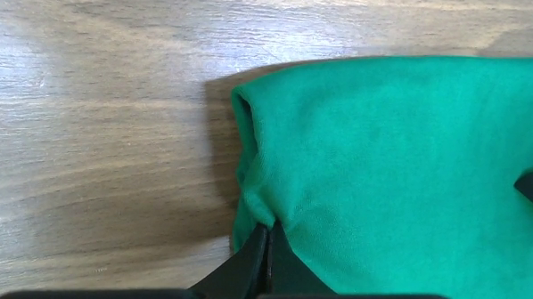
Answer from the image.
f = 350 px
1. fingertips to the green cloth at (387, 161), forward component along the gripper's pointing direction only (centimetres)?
Estimated 3.7 centimetres.
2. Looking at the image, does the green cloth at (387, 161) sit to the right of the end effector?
yep
